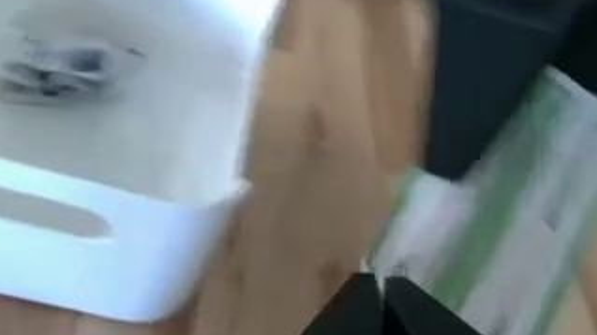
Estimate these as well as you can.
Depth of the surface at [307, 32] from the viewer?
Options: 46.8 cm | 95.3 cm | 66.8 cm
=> 46.8 cm
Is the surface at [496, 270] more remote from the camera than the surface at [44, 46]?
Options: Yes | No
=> No
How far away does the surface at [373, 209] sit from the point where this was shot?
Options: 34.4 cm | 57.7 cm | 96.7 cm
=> 34.4 cm
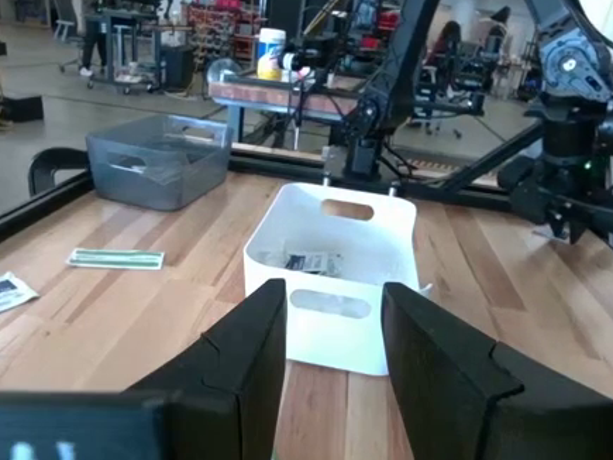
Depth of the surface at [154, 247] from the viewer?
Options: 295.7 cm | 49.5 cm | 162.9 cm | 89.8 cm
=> 49.5 cm
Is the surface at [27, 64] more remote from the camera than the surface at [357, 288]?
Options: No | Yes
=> Yes
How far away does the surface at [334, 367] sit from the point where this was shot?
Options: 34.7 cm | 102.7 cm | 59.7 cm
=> 34.7 cm
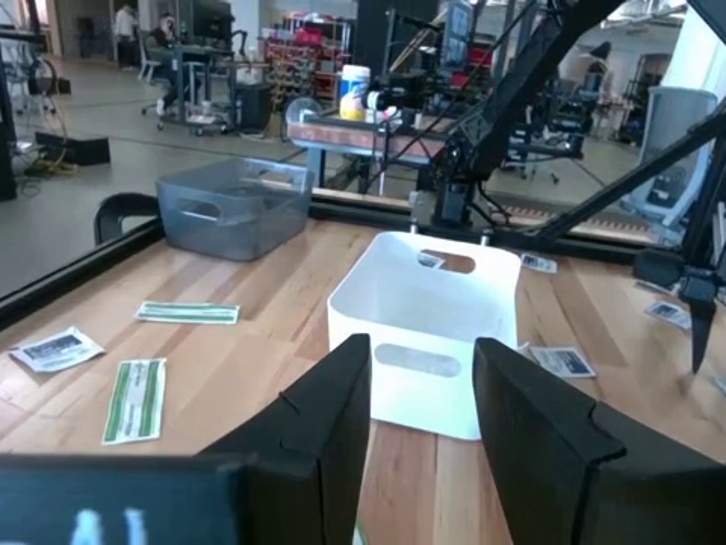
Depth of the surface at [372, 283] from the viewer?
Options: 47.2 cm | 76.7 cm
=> 47.2 cm
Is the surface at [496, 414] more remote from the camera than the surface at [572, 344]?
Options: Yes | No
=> No
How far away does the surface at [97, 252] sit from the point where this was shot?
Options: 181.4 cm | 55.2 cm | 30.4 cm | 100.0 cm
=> 55.2 cm
